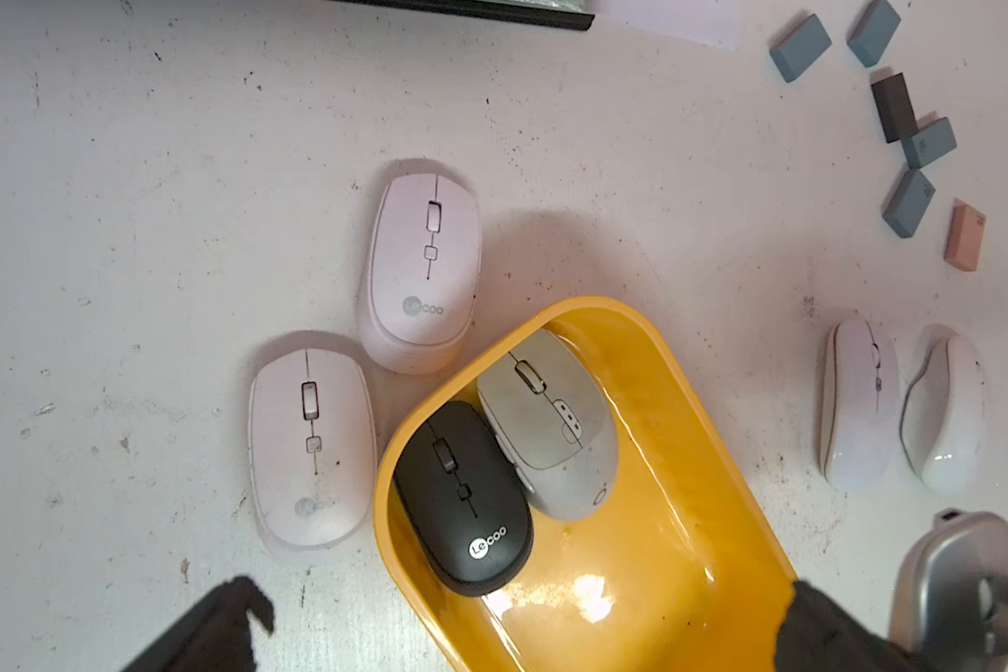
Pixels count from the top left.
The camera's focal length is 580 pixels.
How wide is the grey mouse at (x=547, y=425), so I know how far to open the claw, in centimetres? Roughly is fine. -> 6 centimetres
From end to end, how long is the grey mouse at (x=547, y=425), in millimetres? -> 91 millimetres
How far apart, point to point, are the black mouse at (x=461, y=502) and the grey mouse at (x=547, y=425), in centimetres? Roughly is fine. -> 6 centimetres
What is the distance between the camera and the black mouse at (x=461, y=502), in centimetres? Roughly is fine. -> 30 centimetres
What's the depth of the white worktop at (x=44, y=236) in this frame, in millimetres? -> 264 millimetres
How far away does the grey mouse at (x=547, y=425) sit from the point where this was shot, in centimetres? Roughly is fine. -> 29 centimetres
